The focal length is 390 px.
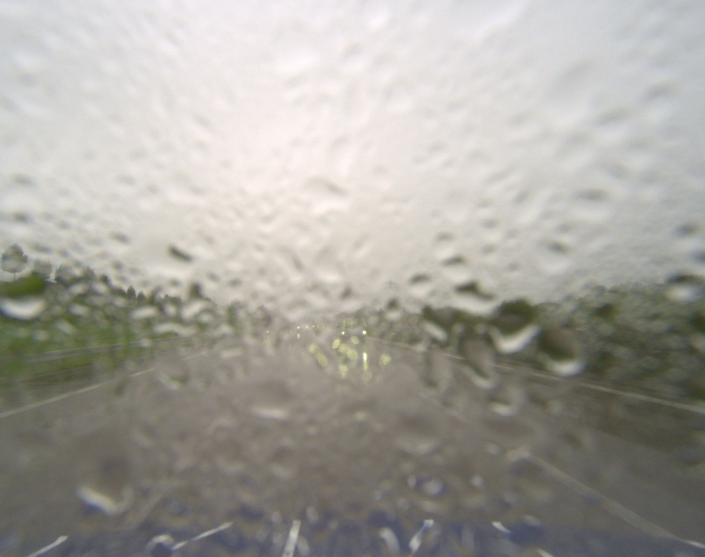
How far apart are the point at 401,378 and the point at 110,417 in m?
7.29

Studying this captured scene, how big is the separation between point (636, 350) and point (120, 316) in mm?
65868

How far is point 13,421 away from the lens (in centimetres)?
600

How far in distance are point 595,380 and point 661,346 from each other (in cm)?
146

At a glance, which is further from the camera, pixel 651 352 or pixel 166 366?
pixel 166 366

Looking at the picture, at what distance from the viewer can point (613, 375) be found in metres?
10.0

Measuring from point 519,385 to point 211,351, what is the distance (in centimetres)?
1639

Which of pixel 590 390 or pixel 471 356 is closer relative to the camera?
pixel 590 390

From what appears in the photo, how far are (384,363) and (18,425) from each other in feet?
36.1

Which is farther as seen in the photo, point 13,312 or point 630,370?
point 13,312

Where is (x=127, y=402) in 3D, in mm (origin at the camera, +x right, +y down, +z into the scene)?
(-4890, 2666, 7555)

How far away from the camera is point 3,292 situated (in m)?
39.3

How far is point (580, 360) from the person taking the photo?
11.1 metres

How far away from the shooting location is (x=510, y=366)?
45.2 feet

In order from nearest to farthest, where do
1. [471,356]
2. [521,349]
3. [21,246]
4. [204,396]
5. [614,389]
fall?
[204,396]
[614,389]
[521,349]
[471,356]
[21,246]

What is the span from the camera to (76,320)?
4237 centimetres

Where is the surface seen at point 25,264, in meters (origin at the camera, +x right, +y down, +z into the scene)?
(-45.60, -2.16, 48.72)

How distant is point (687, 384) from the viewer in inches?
332

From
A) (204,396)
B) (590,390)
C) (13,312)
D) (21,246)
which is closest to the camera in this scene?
(204,396)

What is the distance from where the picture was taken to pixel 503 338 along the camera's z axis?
15.8 m

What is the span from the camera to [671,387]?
8.79 metres

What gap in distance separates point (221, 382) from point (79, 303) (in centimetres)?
5625

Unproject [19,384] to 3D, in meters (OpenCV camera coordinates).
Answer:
(-9.55, 3.00, 9.60)
